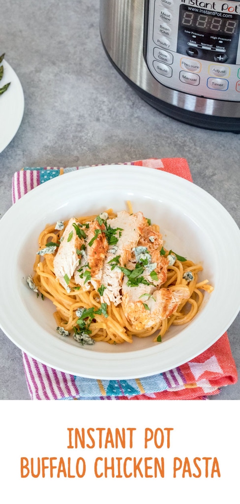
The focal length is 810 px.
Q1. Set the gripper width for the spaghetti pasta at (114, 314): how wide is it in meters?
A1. 0.177 m

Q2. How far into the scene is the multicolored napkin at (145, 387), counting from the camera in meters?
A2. 0.855 m

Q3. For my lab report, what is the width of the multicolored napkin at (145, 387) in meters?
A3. 0.215 m

